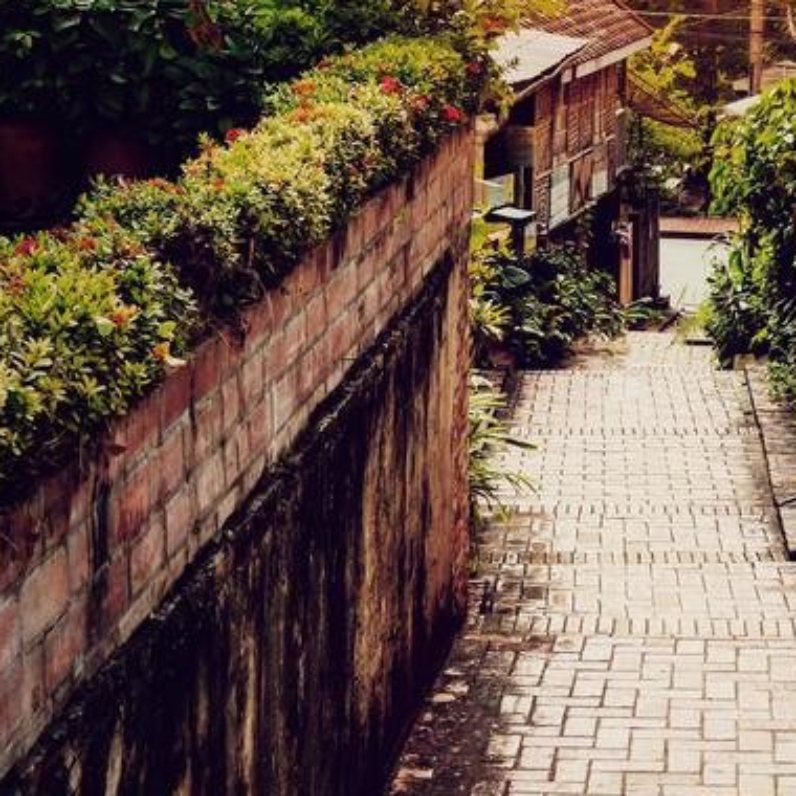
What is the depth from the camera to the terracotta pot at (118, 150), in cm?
782.4
